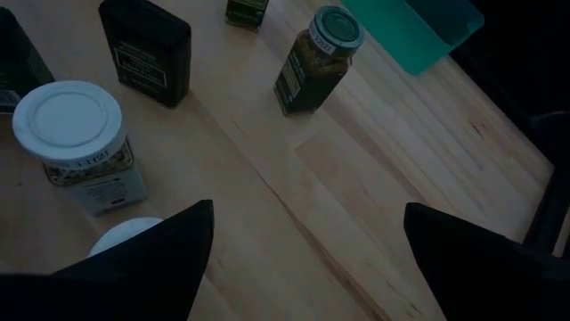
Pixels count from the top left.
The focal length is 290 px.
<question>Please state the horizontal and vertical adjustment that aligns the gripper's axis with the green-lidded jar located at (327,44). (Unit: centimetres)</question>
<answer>It's 2 centimetres right and 6 centimetres up.</answer>
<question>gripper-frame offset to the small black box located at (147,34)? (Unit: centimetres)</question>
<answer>Shift 11 centimetres left, 7 centimetres up and 12 centimetres forward.</answer>
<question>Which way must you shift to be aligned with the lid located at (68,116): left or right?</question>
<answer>The answer is left.</answer>
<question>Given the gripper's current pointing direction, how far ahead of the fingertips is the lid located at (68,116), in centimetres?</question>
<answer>The lid located at (68,116): 4 centimetres.</answer>
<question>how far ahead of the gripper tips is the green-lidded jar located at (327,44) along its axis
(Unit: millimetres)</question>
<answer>Approx. 149 millimetres.</answer>
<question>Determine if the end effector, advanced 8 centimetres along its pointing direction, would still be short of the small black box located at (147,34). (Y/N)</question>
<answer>Y</answer>
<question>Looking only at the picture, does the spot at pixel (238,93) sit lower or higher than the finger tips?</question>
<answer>In the picture, the spot at pixel (238,93) appears higher than the finger tips.</answer>
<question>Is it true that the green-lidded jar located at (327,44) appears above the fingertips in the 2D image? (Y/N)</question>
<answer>Y.</answer>
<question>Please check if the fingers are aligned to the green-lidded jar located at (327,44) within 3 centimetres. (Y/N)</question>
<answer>N</answer>
